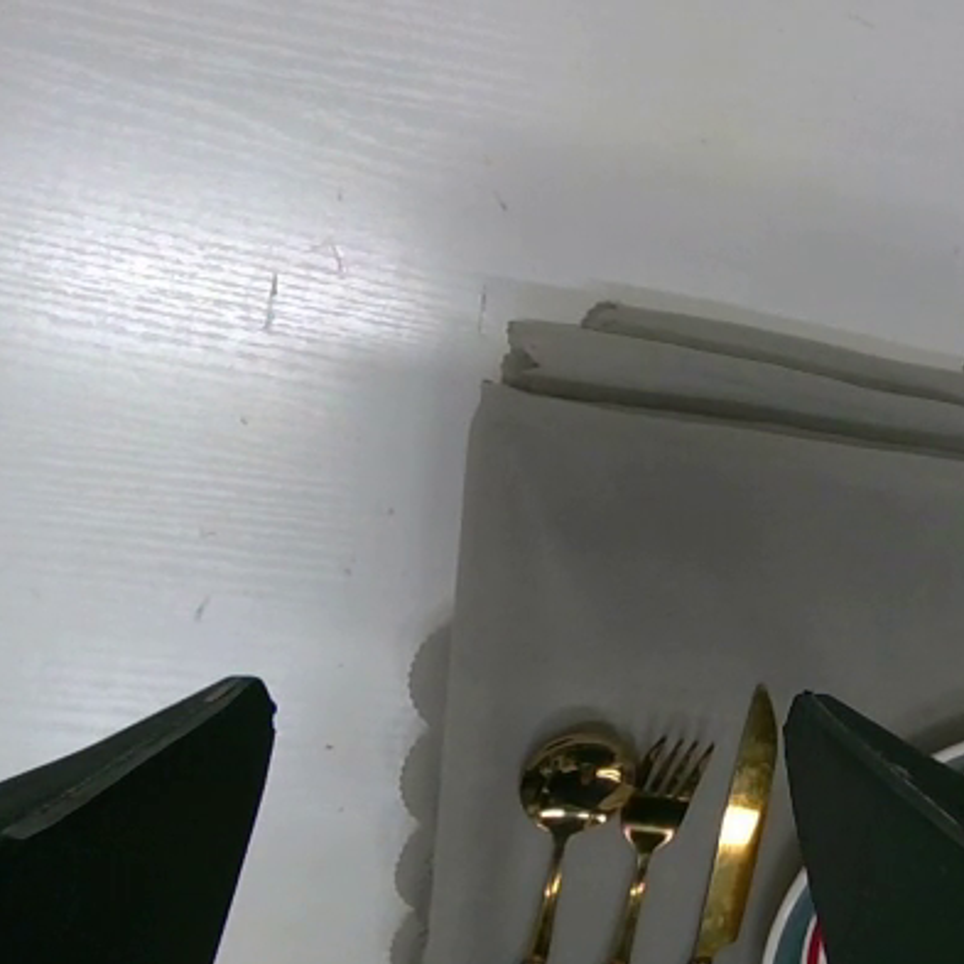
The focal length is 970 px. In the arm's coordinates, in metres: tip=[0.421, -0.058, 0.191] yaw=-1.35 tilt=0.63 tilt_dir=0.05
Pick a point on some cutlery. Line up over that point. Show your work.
Cutlery: at (668, 773)
Going straight down, the gripper lands at: (484, 526)
Error right in the image ≈ 0.064 m
Error up in the image ≈ -0.091 m
Image right, in the arm's axes = (cos(yaw), sin(yaw)) = (cos(-1.35), sin(-1.35)) = (0.219, -0.976)
Image up, in the arm's axes = (-sin(yaw), cos(yaw)) = (0.976, 0.219)
Move = error right * image right + error up * image up = 0.064 * (0.219, -0.976) + (-0.091) * (0.976, 0.219) = (-0.075, -0.082) m
Goal = tip + move = (0.421, -0.058) + (-0.075, -0.082) = (0.346, -0.140) m
Distance to move = sqrt((-0.075)^2 + (-0.082)^2) = 0.111 m
Lined up to begin with (within 0.02 m)? 0.111 >= 0.02, so no
